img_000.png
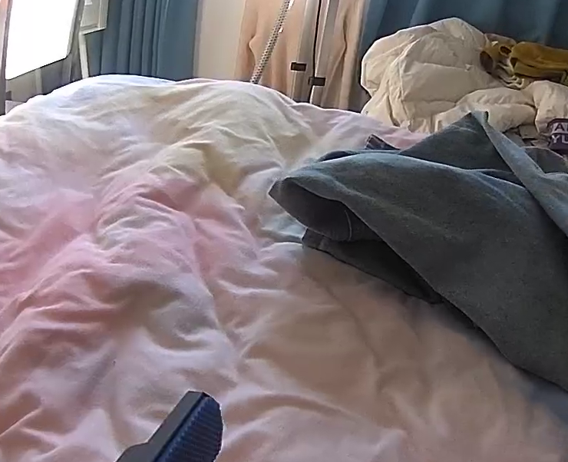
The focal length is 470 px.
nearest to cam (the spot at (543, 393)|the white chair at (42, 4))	The spot at (543, 393).
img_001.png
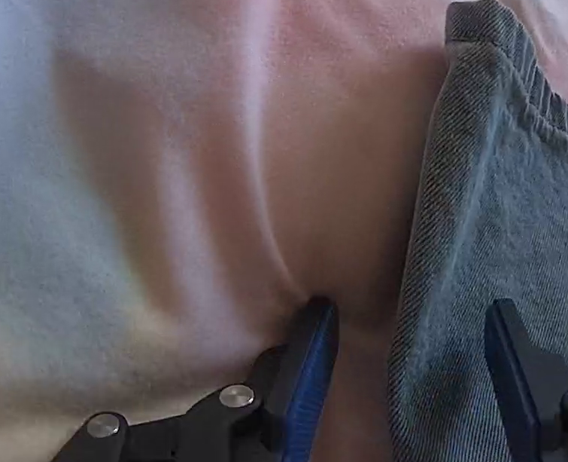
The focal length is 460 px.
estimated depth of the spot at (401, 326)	11.3 centimeters.
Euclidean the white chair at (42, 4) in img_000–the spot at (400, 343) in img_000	125.2 centimeters.
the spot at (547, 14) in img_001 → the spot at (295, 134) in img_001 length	16.5 centimeters.
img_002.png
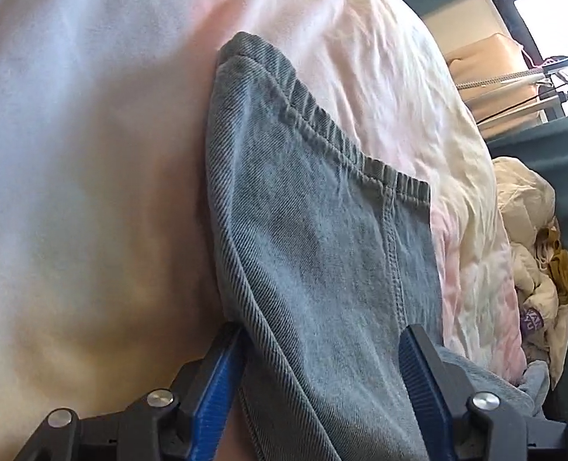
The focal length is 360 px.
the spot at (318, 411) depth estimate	13.1 centimeters.
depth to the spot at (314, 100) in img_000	138.3 centimeters.
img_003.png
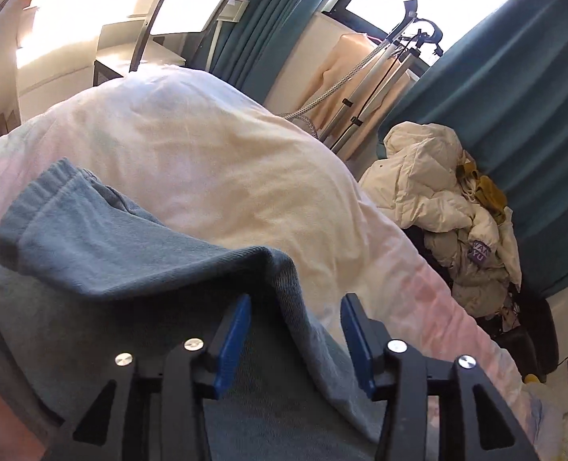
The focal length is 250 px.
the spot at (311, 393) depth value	16.1 centimeters.
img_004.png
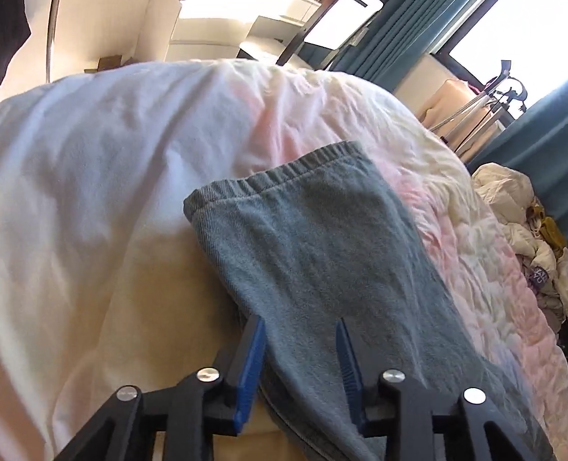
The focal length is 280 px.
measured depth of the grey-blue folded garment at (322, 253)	19.6 centimeters.
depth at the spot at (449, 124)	124.3 centimeters.
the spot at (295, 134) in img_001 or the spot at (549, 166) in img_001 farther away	The spot at (549, 166) in img_001.
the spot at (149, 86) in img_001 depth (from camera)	10.2 centimeters.
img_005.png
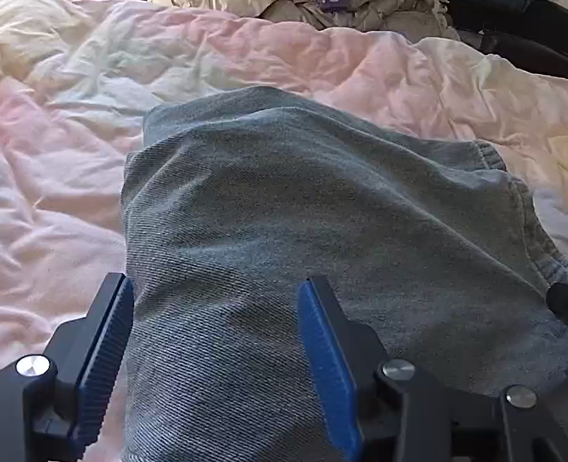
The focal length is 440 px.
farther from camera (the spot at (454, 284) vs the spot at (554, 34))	The spot at (554, 34).
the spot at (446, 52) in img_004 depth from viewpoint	126.0 centimeters.
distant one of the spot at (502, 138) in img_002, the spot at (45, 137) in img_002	The spot at (502, 138) in img_002.
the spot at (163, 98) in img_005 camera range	43.2 centimeters.
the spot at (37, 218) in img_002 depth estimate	8.9 centimeters.
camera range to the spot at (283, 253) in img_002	15.9 centimeters.
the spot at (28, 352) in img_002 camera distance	7.9 centimeters.
